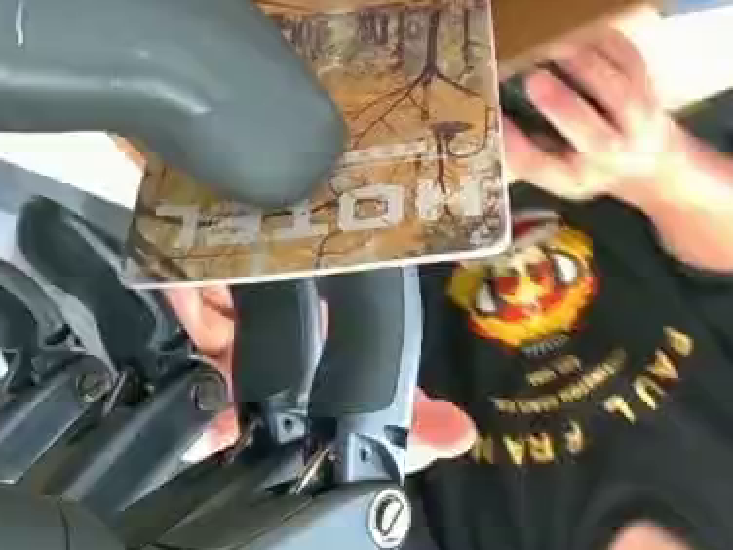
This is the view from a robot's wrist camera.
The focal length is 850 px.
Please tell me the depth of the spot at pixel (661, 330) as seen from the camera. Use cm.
75.4 cm

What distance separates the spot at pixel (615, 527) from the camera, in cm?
70.5 cm

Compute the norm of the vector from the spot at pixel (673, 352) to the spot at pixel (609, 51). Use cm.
38.1 cm

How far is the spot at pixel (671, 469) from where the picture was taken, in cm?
71.1 cm

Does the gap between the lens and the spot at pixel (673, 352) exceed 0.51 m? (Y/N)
Y

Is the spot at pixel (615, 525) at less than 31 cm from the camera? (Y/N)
N

